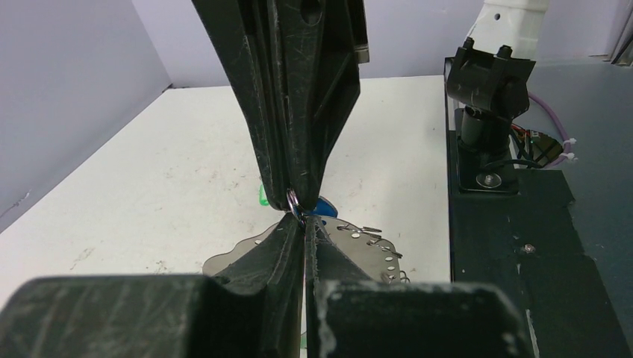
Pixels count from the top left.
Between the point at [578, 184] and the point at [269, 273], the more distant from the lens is the point at [578, 184].
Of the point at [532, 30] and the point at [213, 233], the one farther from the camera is the point at [213, 233].
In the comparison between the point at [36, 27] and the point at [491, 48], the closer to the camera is the point at [491, 48].
